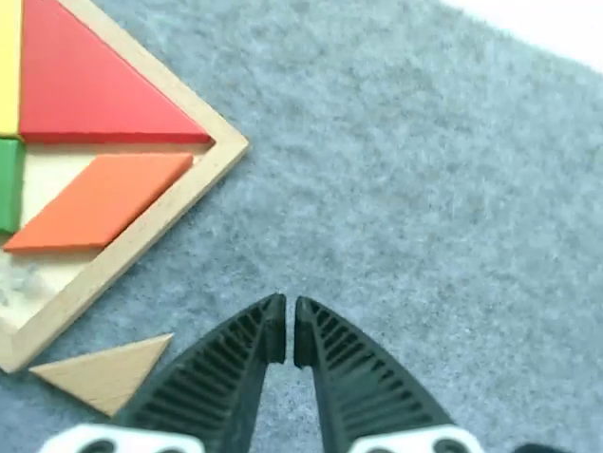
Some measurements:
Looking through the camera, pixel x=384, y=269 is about 7 inches away.
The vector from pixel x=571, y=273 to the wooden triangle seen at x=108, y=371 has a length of 8 inches.
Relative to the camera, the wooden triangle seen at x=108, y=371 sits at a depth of 6 inches.
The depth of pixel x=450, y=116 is 8 inches.
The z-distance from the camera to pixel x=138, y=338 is 6 inches.
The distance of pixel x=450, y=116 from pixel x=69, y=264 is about 7 inches.
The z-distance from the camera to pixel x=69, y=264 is 6 inches.
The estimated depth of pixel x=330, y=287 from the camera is 7 inches.
